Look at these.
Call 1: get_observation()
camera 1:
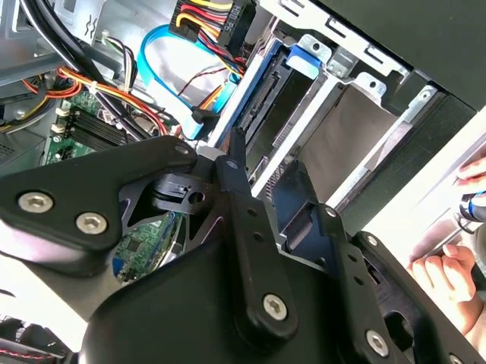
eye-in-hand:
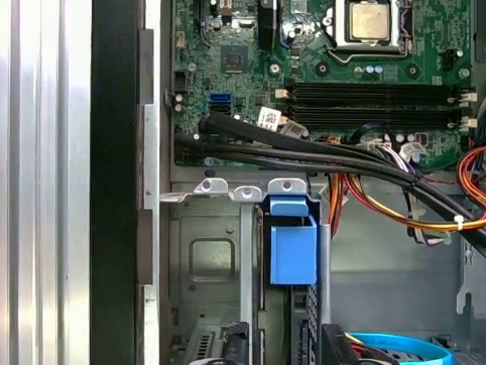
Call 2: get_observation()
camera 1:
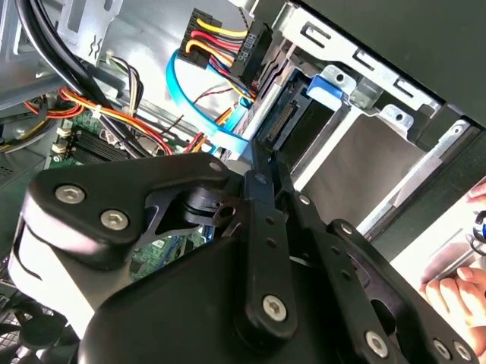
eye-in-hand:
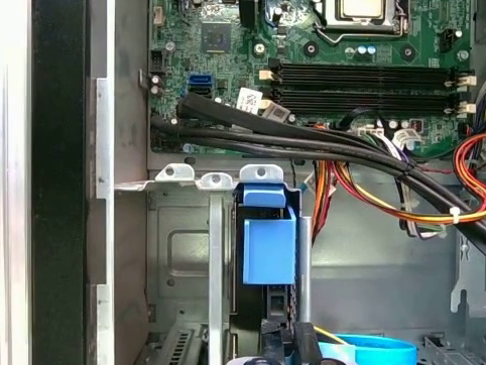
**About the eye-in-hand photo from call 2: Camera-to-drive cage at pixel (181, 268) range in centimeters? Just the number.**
31.6

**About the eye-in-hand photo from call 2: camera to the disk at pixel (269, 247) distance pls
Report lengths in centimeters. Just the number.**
15.9

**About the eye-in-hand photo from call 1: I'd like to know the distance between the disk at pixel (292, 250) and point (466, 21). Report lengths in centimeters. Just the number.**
27.1

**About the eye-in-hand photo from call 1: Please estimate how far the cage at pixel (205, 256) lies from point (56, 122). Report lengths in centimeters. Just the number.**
16.7

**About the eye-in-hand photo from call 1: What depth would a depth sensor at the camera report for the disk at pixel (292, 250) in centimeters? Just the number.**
17.8

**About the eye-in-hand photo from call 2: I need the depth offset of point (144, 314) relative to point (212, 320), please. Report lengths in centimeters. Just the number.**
13.0

